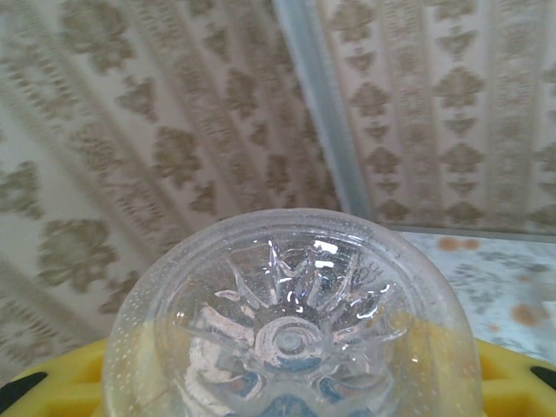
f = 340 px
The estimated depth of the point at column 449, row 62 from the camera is 500 millimetres.
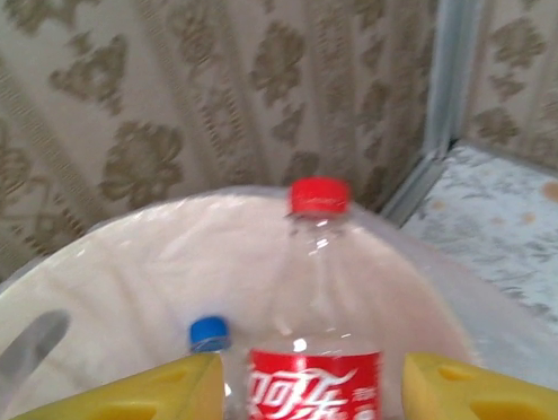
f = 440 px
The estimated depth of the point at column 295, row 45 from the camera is 369 millimetres.
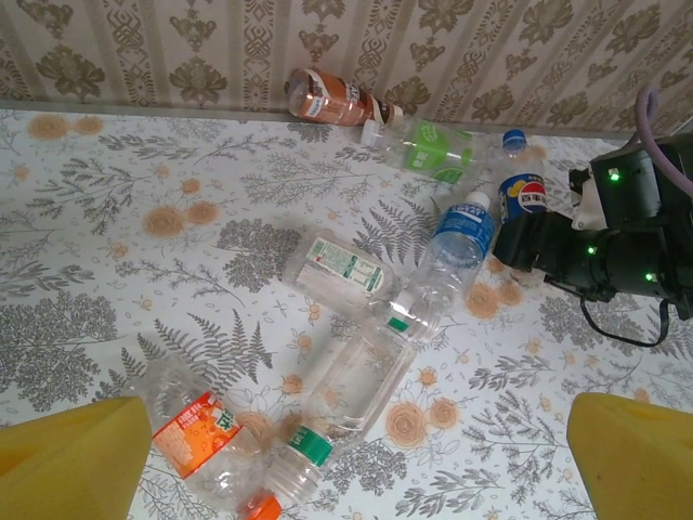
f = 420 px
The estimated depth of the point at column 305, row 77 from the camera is 506 millimetres.
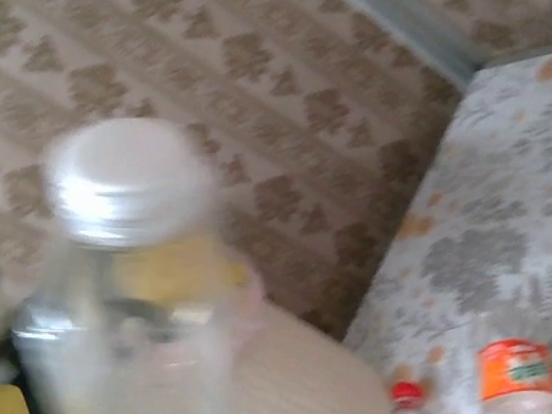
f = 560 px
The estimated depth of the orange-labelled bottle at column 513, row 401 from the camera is 417 millimetres.
